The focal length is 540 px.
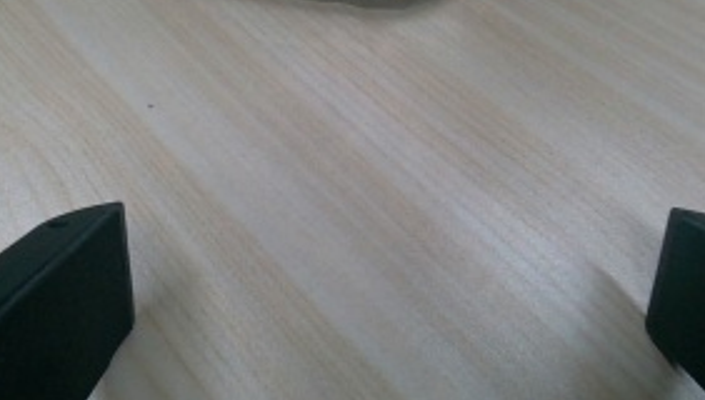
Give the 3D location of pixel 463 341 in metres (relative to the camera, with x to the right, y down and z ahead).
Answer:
(0.020, 0.025, 0.097)

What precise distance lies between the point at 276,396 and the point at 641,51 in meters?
0.11

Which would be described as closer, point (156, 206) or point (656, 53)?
point (156, 206)

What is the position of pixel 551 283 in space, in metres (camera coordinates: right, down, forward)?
(0.037, 0.015, 0.102)

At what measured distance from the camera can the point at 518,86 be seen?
121mm

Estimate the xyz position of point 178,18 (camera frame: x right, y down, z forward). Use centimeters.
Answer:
(-4.1, -4.3, 12.6)

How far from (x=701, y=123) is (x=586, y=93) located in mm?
25

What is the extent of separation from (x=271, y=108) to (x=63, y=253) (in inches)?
2.35

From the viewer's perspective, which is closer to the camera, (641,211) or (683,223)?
(683,223)

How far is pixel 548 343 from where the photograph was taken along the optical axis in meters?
0.10

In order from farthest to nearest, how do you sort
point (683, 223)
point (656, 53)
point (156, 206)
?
point (656, 53) → point (156, 206) → point (683, 223)

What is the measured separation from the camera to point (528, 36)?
127 millimetres

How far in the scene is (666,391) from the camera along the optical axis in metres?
0.10

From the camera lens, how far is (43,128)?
113 millimetres

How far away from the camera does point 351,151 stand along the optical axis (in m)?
0.11

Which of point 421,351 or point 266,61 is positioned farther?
point 266,61

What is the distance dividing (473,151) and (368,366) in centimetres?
4.9

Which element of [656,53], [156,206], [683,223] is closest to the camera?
[683,223]

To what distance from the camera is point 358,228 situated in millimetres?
105

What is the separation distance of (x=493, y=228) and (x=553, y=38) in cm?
5.2

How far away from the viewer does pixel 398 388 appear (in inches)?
3.68

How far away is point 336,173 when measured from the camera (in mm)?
110

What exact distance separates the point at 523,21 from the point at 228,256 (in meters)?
0.09
